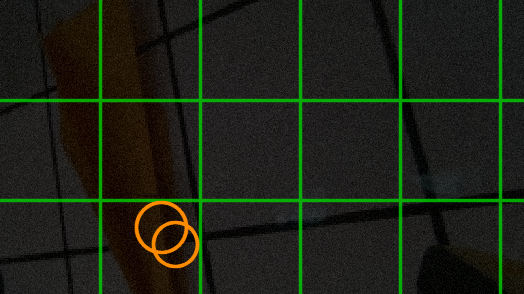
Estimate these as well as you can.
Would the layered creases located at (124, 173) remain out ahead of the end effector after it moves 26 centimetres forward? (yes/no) no
